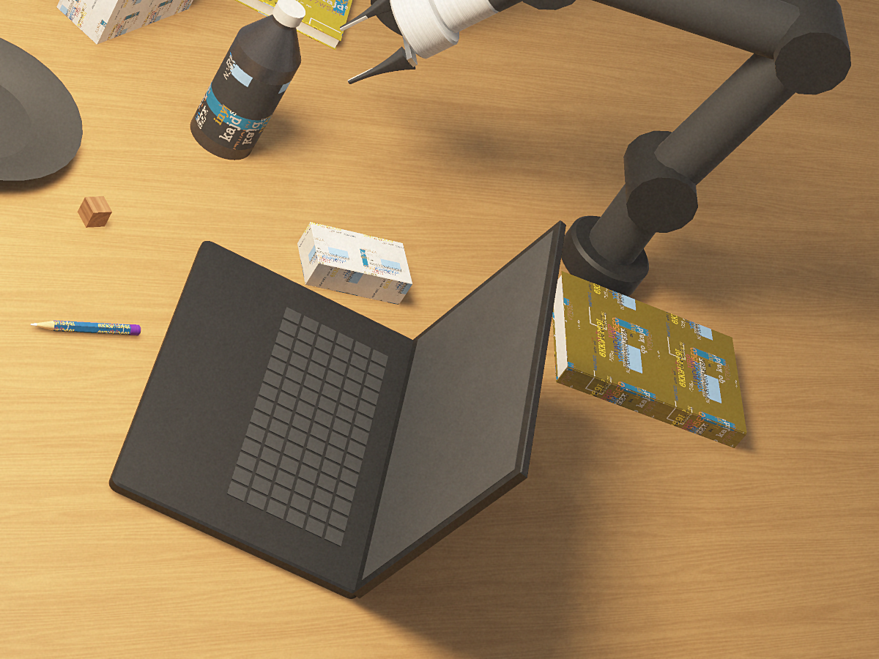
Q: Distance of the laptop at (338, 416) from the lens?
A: 189 cm
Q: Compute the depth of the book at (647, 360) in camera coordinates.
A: 216 cm
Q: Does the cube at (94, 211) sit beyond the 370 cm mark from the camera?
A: No
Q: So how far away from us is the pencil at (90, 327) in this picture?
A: 182 cm
